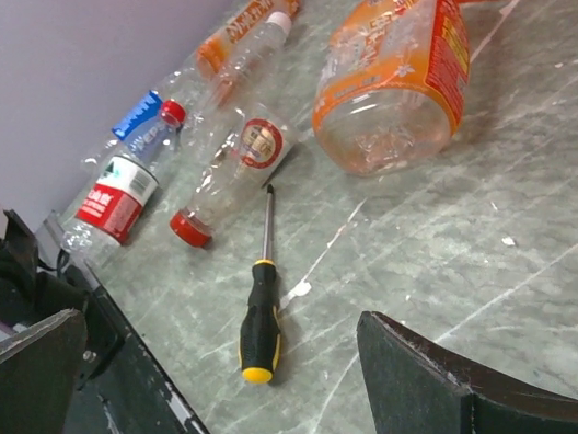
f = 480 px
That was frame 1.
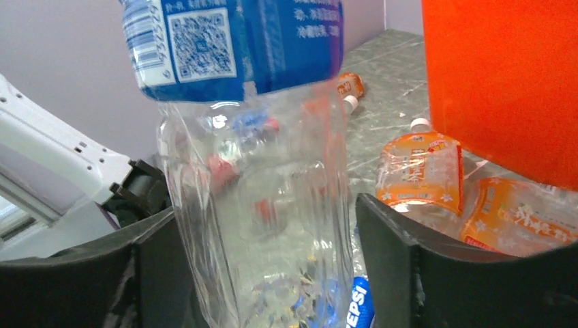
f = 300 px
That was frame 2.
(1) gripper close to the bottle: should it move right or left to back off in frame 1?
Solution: left
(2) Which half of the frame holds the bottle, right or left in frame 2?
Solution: right
